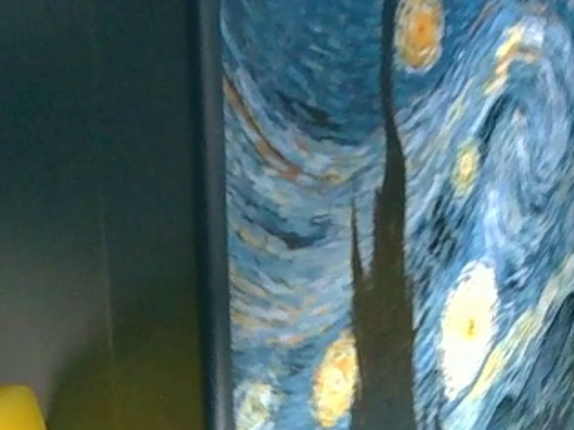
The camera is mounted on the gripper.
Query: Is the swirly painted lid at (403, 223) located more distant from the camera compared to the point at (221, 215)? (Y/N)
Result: Y
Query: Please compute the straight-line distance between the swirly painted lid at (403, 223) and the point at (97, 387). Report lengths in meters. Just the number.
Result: 0.044
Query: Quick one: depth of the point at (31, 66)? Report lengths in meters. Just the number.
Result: 0.086
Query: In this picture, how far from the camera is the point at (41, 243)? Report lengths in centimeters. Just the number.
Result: 9.1
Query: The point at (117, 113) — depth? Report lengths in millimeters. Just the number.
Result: 75
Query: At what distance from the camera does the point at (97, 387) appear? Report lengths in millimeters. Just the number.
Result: 88
